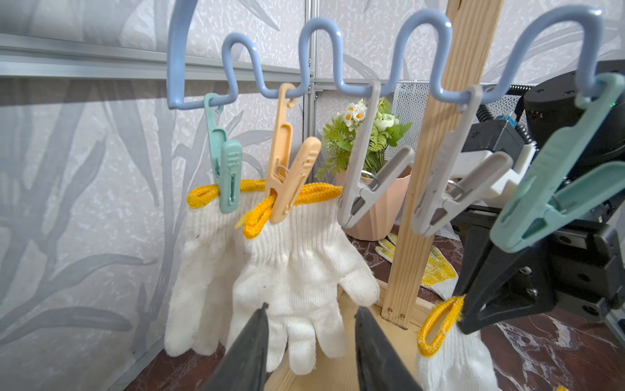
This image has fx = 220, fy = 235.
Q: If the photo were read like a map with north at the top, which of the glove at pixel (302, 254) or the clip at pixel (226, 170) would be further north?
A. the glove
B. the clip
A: B
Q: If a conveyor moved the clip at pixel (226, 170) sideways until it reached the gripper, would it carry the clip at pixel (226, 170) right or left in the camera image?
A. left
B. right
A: B
